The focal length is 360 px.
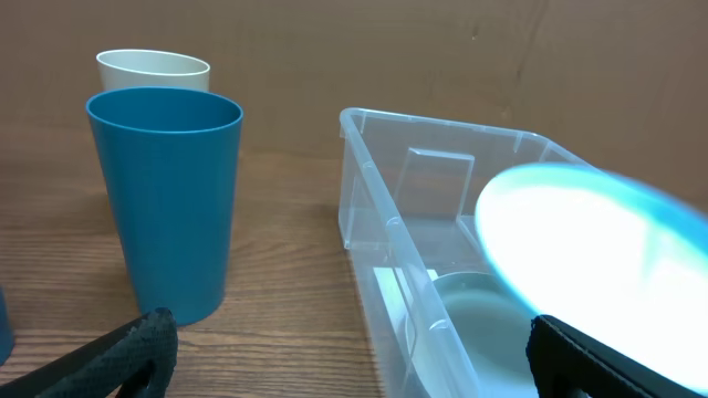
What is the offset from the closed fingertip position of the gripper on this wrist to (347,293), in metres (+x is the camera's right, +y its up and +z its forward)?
(-0.007, -0.057, 0.254)

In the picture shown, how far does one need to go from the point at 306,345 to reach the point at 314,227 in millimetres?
170

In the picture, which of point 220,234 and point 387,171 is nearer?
point 220,234

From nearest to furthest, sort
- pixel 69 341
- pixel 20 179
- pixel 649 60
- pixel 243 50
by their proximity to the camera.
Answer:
pixel 69 341 < pixel 20 179 < pixel 243 50 < pixel 649 60

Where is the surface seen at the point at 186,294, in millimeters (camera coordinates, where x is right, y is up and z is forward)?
(-127, -71, 267)

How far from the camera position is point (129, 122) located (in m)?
0.246

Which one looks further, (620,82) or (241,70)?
(620,82)

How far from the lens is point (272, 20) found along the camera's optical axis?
1.664 feet

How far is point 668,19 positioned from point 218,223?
2.461 ft

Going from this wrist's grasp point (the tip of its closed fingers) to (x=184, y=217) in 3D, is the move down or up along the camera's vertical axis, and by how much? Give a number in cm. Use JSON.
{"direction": "up", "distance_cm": 2.3}

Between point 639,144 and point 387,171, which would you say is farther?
point 639,144

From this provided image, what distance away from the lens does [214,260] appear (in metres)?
0.269

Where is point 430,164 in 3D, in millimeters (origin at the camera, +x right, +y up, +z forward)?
(96, 46, 461)

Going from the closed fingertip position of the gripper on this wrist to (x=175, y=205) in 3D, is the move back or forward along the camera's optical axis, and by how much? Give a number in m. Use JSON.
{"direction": "forward", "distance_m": 0.126}

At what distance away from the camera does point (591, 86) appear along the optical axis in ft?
2.034

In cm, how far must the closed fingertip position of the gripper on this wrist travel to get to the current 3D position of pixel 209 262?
20.1

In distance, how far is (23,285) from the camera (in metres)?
0.287

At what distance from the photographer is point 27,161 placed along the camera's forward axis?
17.44 inches

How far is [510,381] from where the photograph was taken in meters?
0.278

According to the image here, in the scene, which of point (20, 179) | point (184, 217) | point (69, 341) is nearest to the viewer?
point (184, 217)

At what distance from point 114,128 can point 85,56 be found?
42.7cm

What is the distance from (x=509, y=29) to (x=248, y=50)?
0.401 meters

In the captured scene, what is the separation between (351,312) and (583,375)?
269 mm

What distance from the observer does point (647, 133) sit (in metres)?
0.681

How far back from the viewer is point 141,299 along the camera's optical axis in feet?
0.884

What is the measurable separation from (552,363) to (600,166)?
0.769 m

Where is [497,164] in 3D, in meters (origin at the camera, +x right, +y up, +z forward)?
(0.186, 0.048, 0.472)
